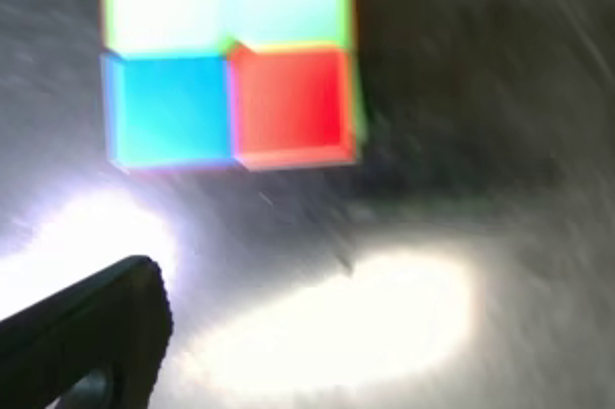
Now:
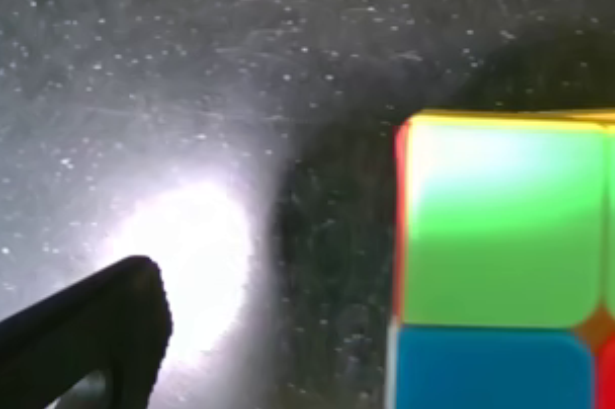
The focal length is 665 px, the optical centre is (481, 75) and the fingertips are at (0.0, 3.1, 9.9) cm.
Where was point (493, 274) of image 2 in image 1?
[164, 23]
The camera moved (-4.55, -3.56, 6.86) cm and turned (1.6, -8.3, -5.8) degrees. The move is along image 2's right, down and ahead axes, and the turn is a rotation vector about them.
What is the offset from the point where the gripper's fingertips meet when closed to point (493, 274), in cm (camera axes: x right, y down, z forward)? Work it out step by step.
Same point in image 1: (164, 23)
Lens distortion: small
Without the rotation = (164, 23) rotated by (-1.6, 8.3, 5.8) degrees = (281, 19)
Parallax in y = 19 - 274 = -255 px
Pixels from centre = 19 - 75 = -56 px
Depth = (focal length * move down - pixels from centre * move ahead) / parallax = (665 * (-3.56) - (-56) * 6.86) / (-255) = (-2367.4 - (-384.16)) / (-255) = -1983.24 / (-255) = 7.8 cm
Right of the camera = (x - centre x) * depth / focal length = (493 - 481) * 7.8 / 665 = 0.1 cm
Down from the camera = (y - centre y) * depth / focal length = (274 - 75) * 7.8 / 665 = 2.3 cm
From the fingertips = (right, down, depth) - fingertips = (0.1, 2.3, 7.8) - (0.0, 3.1, 9.9) = (0.1, -0.8, -2.1) cm
Between the fingers? maybe
